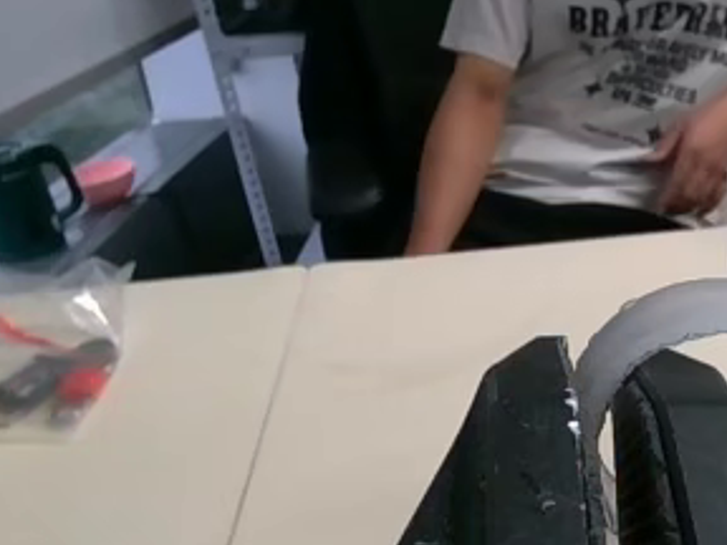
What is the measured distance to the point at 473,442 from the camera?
7.7 cm

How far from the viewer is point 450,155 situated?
1.236 meters

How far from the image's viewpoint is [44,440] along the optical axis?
1.983ft

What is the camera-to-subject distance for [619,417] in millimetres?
87

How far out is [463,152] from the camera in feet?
4.046

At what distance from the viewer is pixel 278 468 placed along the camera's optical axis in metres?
0.547

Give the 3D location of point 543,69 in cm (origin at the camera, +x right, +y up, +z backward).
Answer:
(22.4, 25.2, -122.2)

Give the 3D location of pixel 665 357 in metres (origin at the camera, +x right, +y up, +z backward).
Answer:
(0.027, -0.008, -0.087)

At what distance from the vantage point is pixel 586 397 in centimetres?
8.7

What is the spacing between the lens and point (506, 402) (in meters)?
0.080

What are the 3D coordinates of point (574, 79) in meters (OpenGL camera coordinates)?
(0.259, 0.238, -1.210)

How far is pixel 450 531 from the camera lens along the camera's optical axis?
73mm

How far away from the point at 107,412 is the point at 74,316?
0.093m
